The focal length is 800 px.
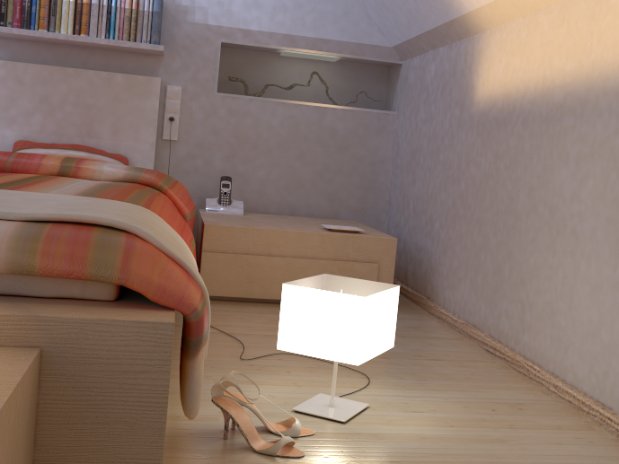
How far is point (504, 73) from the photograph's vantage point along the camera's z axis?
3.01 metres

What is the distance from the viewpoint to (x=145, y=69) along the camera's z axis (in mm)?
4210

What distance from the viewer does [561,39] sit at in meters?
2.57

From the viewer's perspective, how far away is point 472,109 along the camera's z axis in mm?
3323

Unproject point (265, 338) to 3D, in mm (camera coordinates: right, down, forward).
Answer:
(-155, 377, 2834)

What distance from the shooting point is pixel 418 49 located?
4.08 meters

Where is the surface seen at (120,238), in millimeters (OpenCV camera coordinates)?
(-346, 11, 1473)

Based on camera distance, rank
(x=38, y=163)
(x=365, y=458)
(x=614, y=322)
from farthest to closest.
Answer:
(x=38, y=163) > (x=614, y=322) > (x=365, y=458)

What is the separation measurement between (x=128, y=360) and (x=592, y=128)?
5.27ft

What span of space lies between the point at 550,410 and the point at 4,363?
5.19ft

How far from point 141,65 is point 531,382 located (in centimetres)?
268

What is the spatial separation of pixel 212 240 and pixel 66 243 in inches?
79.2

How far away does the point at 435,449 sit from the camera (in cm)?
187

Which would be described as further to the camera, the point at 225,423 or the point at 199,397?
the point at 225,423

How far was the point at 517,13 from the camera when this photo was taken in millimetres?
2897

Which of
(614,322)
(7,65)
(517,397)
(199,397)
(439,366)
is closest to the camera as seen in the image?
(199,397)

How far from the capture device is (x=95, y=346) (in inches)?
52.0

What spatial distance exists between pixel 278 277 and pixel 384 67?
5.95 ft

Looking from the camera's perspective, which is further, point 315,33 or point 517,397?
point 315,33

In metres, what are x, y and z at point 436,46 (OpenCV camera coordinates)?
(0.61, -0.90, 3.83)

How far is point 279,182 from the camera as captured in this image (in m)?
4.39

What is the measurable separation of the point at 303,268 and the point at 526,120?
1.19m

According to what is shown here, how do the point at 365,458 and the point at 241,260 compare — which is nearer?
the point at 365,458
